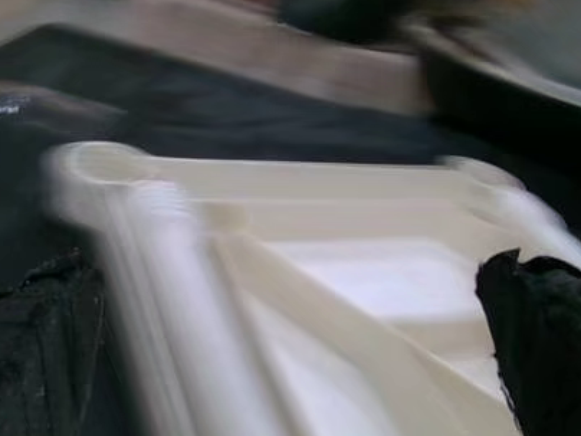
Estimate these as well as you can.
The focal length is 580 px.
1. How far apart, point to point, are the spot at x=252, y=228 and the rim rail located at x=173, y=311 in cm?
~9.5 cm.
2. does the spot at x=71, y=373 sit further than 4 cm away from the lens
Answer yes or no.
Yes.
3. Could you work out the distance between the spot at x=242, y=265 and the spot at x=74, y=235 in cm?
~10.1 cm.
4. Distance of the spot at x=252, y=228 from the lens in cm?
~33.1 cm.
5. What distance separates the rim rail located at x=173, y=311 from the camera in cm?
~24.7 cm.
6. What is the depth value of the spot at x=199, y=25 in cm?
~87.7 cm.
